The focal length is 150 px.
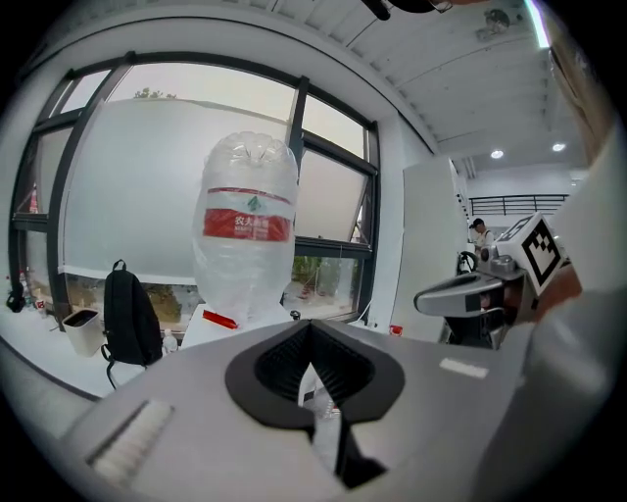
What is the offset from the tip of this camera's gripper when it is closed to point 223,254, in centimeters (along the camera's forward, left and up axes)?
(15.2, 17.6, 4.3)

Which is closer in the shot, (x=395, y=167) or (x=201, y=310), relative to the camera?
(x=201, y=310)

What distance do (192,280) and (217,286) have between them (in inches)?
28.53

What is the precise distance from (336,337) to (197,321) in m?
0.41

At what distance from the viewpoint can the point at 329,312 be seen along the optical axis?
1.38m

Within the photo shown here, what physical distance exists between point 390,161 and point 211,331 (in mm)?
1744

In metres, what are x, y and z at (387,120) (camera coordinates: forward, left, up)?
(1.230, -0.853, 1.442)

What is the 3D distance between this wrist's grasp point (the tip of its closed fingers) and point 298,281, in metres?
1.09

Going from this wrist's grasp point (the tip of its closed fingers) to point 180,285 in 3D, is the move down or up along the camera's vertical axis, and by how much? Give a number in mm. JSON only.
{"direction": "down", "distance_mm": 176}

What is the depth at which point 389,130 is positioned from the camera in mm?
1222

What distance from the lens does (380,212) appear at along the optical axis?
1.33 meters

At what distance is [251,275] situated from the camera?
11.10 inches

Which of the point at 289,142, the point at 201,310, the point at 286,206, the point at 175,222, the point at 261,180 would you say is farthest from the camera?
the point at 289,142

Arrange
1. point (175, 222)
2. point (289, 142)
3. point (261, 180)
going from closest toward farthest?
point (261, 180) < point (175, 222) < point (289, 142)

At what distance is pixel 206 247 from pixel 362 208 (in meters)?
1.47

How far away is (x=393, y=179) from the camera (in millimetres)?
1210

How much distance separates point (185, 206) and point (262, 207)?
763mm

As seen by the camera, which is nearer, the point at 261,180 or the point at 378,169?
the point at 261,180

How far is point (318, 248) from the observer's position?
42.13 inches

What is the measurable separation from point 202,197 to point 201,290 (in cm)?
20.5

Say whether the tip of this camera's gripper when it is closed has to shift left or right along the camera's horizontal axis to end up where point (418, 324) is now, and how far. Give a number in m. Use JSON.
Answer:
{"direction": "right", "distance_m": 0.821}

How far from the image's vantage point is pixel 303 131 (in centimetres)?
92.4

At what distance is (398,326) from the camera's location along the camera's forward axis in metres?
1.01

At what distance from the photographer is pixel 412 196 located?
3.436ft

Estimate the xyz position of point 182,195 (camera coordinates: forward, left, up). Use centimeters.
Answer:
(67.0, 74.3, 31.0)

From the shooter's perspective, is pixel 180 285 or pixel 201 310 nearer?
pixel 201 310

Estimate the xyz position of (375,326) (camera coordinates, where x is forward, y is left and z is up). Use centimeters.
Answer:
(121.8, -60.0, -72.6)
